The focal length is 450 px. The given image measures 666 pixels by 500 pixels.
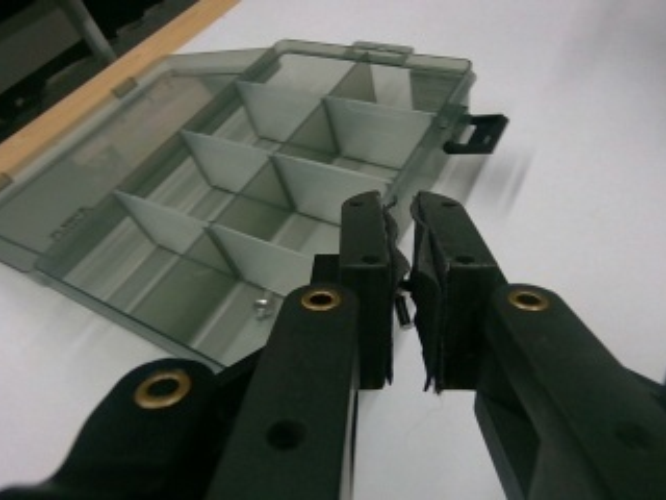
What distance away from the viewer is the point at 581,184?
0.220m

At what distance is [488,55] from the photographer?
0.310 m

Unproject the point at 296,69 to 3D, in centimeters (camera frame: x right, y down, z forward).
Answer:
(-2.3, -11.6, 29.4)

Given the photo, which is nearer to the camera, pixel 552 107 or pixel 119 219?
pixel 119 219

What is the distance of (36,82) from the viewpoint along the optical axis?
1.876 m

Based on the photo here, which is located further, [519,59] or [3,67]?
[3,67]

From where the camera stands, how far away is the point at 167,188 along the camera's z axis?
0.256 meters

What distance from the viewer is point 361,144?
25.3cm

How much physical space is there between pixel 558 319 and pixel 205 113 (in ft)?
0.771

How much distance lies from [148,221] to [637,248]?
231mm

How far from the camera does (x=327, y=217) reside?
0.775 ft

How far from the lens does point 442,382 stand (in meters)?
0.088

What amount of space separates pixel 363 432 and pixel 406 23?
321 millimetres

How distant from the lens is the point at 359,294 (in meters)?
0.081

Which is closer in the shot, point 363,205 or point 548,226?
point 363,205

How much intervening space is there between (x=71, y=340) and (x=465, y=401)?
0.617 feet

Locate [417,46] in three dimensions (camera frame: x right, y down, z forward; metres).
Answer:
(0.064, -0.153, 0.336)

